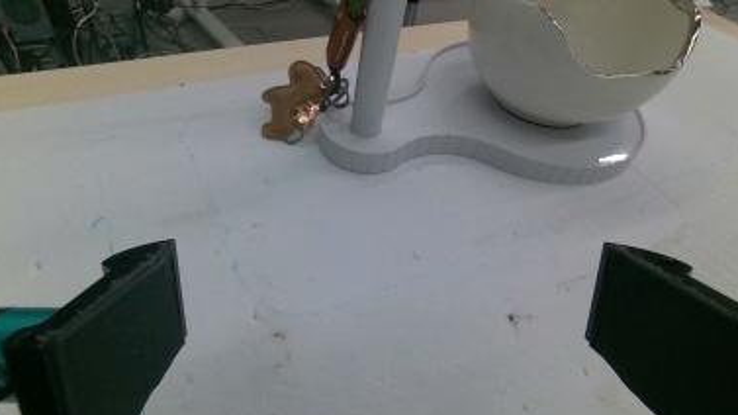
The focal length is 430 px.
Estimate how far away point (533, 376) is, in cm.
19.3
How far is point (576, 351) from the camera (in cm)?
20.4
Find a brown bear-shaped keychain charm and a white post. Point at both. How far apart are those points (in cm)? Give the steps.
Brown bear-shaped keychain charm: at (294, 100), depth ~ 27.8 cm
White post: at (369, 87), depth ~ 24.8 cm
Offset in the image plane ~ 4.7 cm
Depth offset = 27.8 - 24.8 = 3.0 cm
Distance = sqrt(offset in the image plane**2 + depth offset**2) = sqrt(4.7**2 + 3.0**2) = 5.6 cm
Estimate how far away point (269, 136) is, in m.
0.279
